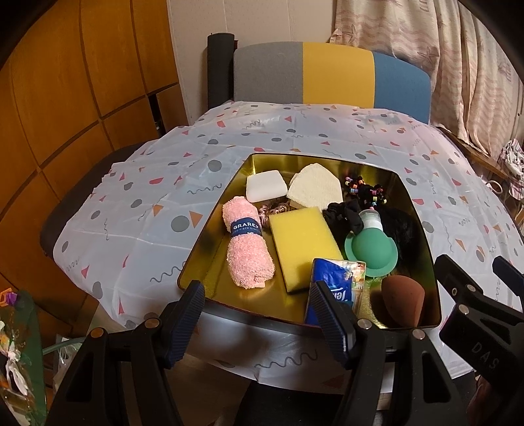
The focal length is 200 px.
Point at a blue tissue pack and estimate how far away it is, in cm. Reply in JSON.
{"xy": [337, 282], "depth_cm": 16.8}
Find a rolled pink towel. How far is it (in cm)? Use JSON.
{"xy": [246, 242], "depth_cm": 22.1}
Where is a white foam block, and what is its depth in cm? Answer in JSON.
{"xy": [264, 190], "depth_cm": 28.0}
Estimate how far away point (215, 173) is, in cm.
40.2
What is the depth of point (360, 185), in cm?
29.7
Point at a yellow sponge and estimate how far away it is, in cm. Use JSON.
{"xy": [303, 242], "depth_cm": 22.6}
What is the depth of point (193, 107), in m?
1.281
